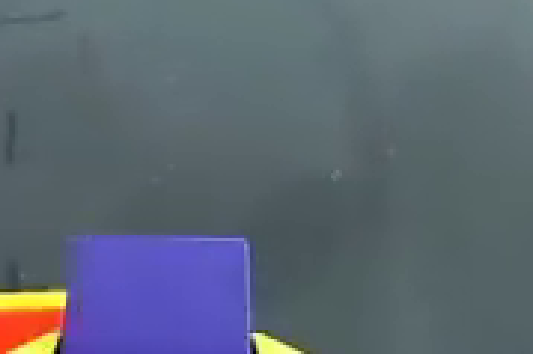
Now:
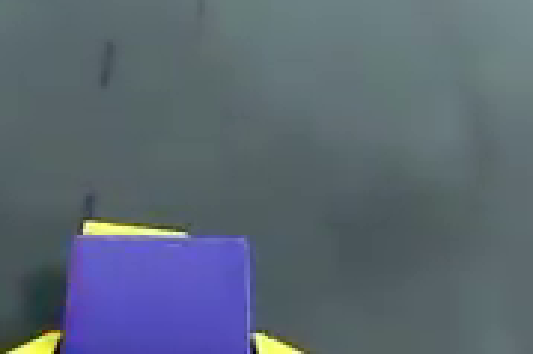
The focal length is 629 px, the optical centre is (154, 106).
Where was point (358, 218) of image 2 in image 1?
[263, 233]
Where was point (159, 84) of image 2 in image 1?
[64, 147]
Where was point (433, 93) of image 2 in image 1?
[322, 100]
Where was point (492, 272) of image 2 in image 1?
[403, 257]
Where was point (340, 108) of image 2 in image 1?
[233, 134]
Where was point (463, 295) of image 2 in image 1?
[375, 285]
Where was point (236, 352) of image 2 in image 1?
on the gripper
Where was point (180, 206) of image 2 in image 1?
hidden
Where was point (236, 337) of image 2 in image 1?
on the gripper
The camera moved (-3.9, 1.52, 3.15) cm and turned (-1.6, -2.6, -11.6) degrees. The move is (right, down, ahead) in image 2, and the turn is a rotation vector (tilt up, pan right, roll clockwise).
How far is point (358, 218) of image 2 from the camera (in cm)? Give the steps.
Match in image 1: (263, 233)
Lens distortion: too large to triangulate
Estimated depth ≈ 27.8 cm
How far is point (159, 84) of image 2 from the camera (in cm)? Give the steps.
Match in image 1: (64, 147)
Lens distortion: small
With the camera's turn undone = (64, 147) rotated by (1.6, 2.6, 11.6) degrees = (88, 113)
Disparity in x = 88 − 159 = -71 px
Pixels from centre = 88 − 154 = -66 px
Depth = (focal length × move right − pixels from centre × move ahead) / disparity = (629 × (-3.9) − (-66) × 3.15) / (-71) = (-2453.1 − (-207.9)) / (-71) = -2245.2 / (-71) = 31.6 cm
